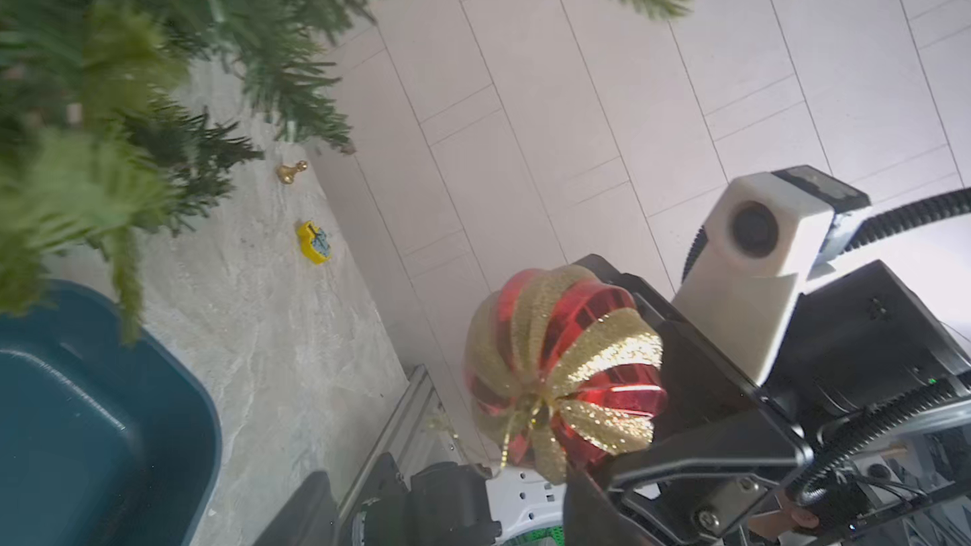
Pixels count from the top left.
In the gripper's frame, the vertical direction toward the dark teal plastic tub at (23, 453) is down.
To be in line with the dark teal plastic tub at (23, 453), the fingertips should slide 9.6 inches left.
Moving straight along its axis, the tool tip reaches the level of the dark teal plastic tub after 4.4 inches.
